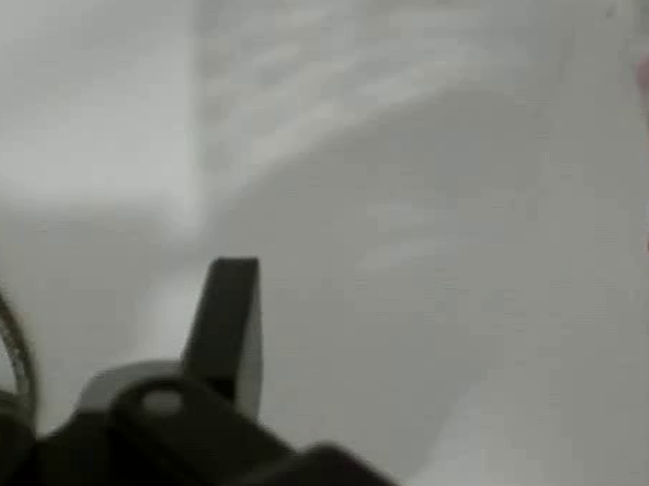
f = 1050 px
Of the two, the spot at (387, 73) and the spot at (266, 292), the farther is the spot at (266, 292).
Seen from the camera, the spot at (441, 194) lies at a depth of 262 millimetres.
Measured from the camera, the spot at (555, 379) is 280 millimetres away.
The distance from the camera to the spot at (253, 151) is 273 millimetres.
